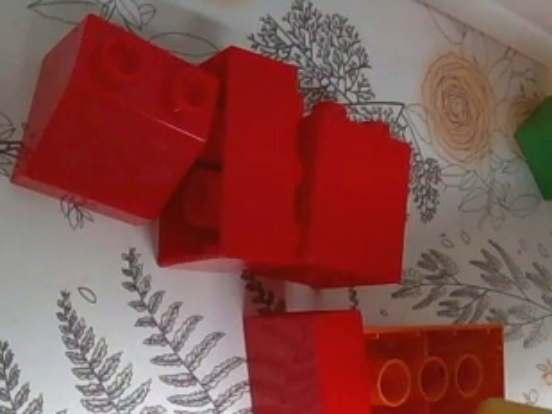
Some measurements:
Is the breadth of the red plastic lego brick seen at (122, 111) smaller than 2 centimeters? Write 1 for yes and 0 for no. 0
